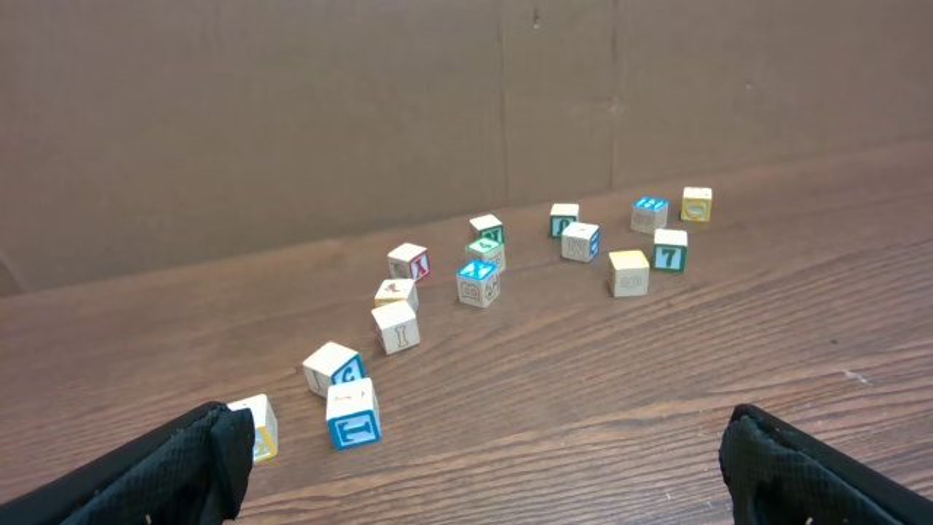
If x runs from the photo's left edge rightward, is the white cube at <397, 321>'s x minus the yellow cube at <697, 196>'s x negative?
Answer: yes
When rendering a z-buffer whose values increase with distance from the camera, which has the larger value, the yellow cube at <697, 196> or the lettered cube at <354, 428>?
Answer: the yellow cube
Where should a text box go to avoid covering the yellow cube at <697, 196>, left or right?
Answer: left
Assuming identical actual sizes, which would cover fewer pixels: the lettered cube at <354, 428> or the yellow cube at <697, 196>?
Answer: the yellow cube
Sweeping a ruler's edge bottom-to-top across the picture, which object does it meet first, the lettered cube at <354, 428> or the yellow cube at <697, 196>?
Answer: the lettered cube
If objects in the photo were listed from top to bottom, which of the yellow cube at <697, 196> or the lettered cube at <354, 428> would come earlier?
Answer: the yellow cube
